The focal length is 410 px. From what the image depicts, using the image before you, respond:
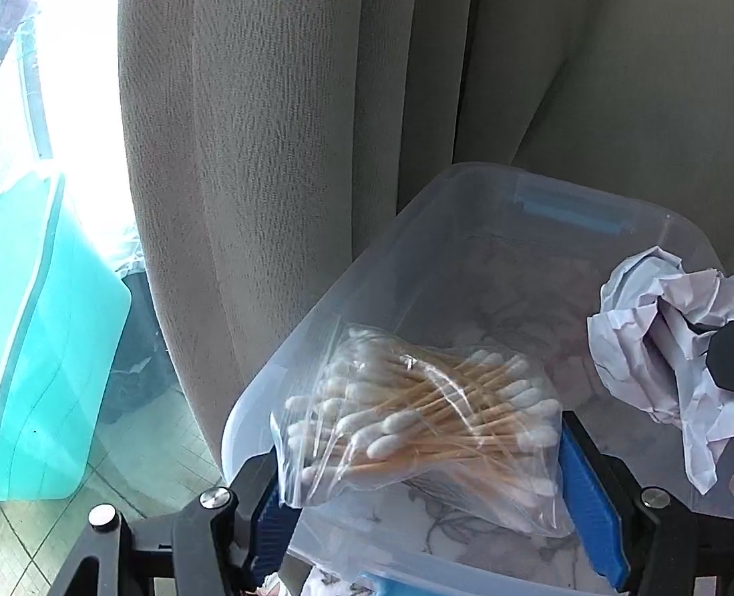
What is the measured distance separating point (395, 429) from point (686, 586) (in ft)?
0.252

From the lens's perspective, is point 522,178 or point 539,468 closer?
point 539,468

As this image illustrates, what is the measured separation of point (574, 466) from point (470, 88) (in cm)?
42.0

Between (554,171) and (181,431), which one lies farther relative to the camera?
(181,431)

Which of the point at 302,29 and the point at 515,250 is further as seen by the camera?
the point at 515,250

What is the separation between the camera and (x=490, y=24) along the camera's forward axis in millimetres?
349

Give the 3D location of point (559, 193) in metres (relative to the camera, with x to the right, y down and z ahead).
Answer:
(0.167, -0.094, 0.326)

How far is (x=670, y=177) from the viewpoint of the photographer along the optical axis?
0.386 meters

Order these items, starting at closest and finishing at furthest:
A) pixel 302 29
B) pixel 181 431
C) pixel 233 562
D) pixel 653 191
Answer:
1. pixel 233 562
2. pixel 302 29
3. pixel 653 191
4. pixel 181 431

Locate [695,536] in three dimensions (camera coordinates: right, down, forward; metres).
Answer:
(0.061, 0.047, 0.049)

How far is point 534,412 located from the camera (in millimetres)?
104

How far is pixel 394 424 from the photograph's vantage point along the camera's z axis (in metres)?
0.101

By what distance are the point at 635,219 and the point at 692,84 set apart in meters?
0.208

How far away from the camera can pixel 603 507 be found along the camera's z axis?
6.7 centimetres

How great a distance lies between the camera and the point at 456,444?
0.101m

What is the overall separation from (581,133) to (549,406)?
437 millimetres

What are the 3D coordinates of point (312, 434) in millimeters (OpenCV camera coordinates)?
(-15, 35, 102)

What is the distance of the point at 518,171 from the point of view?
32.7 cm

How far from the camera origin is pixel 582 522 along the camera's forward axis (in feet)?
0.253

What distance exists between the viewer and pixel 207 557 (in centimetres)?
6.1

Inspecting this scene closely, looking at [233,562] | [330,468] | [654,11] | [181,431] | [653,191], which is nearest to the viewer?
[233,562]

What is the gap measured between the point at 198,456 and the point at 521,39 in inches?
38.31

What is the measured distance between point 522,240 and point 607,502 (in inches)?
12.78
